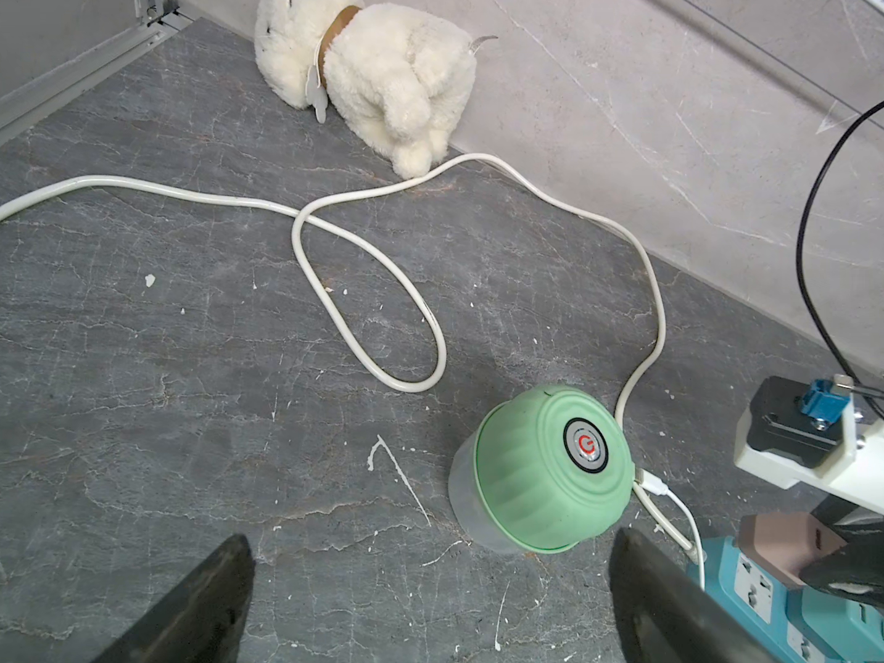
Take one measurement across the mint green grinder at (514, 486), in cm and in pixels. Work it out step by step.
Physical size ≈ 12.1 cm
Endpoints: (455, 516), (622, 433)
Apparent size = sqrt((622 - 455)^2 + (516 - 433)^2) = 186 px
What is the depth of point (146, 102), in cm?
39.2
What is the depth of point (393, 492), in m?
0.294
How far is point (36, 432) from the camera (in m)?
0.240
